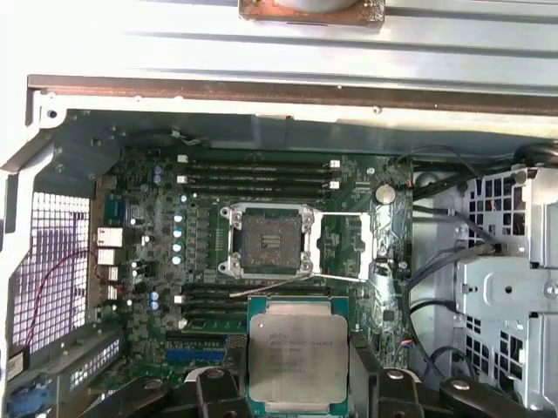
Estimate the distance between the camera and the cpu seen at <298, 347>. Round it. 15 cm.
The spot at <275, 385> and the spot at <243, 326>: which is further from the camera? The spot at <243, 326>.
Where along the depth axis is the spot at <487, 382>, counting from the camera? Round it. 32 cm.
Depth reading at the spot at <344, 67>? Round it. 38 cm.
Of the two, the spot at <335, 117> and the spot at <233, 148>, which is closest to the camera? The spot at <335, 117>.
What's the camera's distance to the spot at <209, 229>? Round it. 35 cm.
I'm wondering how far the spot at <209, 229> is from the cpu seen at <298, 347>. Round it. 21 cm.
